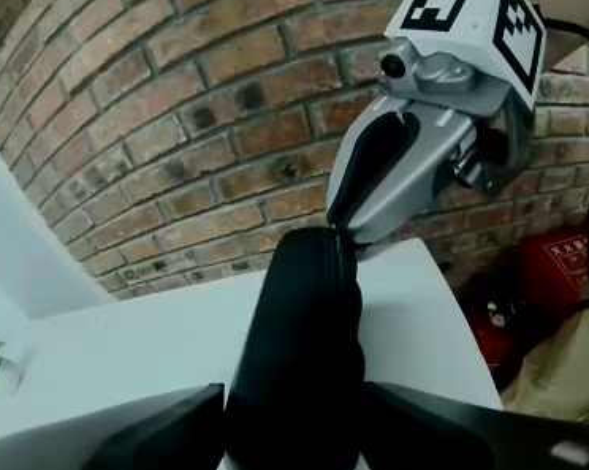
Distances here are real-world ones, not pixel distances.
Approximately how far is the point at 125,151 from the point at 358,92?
0.37 metres

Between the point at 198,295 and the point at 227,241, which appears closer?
the point at 198,295

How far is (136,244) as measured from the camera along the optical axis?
0.45 m

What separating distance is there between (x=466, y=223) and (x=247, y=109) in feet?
1.33

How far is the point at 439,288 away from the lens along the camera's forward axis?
0.496 ft

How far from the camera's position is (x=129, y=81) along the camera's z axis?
0.29 m

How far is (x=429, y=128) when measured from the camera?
0.12 metres

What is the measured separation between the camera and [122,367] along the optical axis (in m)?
0.17

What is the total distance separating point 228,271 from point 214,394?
410 mm

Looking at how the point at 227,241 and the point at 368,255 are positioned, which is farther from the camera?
the point at 227,241

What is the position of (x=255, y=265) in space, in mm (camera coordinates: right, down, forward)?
(-79, 60, 476)

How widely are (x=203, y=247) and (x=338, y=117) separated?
1.087 feet

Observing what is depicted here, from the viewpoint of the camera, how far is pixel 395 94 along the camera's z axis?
15.6cm

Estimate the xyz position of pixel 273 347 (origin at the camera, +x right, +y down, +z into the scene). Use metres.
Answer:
(-0.009, 0.050, 0.098)

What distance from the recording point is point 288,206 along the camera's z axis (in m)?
0.41

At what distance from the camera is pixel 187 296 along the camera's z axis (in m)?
0.23

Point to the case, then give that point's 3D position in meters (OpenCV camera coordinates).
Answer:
(301,366), at (0.003, 0.056, 0.093)

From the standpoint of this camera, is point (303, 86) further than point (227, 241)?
No
